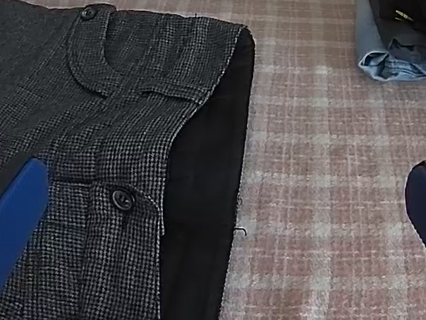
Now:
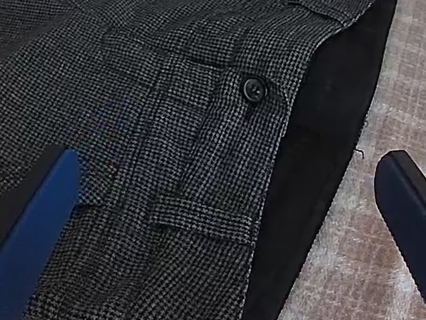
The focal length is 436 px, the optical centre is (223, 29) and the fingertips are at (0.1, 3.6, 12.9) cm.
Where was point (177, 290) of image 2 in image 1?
out of view
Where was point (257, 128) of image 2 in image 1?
[135, 236]
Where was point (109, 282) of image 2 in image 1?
out of view
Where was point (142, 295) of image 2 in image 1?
out of view
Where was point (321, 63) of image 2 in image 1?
[182, 154]
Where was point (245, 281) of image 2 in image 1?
out of view
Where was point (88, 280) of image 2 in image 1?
out of view
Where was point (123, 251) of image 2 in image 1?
out of view
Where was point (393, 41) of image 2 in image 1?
[256, 98]
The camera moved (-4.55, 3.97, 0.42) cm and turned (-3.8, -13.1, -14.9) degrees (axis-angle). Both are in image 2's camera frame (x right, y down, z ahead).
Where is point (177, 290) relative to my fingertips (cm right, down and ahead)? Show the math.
In image 1: out of view, so can't triangulate
Depth by eye ≈ 16.6 cm
Right of the camera ≈ -2.0 cm
Down from the camera ≈ 11.4 cm
From the fingertips = (right, down, depth) − fingertips = (-2.0, 11.4, 16.6) − (0.1, 3.6, 12.9) = (-2.1, 7.8, 3.7) cm
If I closed now, would that point be between the fingertips? no
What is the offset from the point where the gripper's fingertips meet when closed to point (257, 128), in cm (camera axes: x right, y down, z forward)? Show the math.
In image 1: (135, 236)
Lens distortion: too large to triangulate
Depth by eye ≈ 25.1 cm
Right of the camera = (x − centre x) × depth ÷ focal length = (257 − 223) × 25.1 ÷ 436 = 2.0 cm
Down from the camera = (y − centre y) × depth ÷ focal length = (128 − 29) × 25.1 ÷ 436 = 5.7 cm
From the fingertips = (right, down, depth) − fingertips = (2.0, 5.7, 25.1) − (0.1, 3.6, 12.9) = (1.9, 2.1, 12.2) cm
If I closed now, would that point be between the fingertips? no
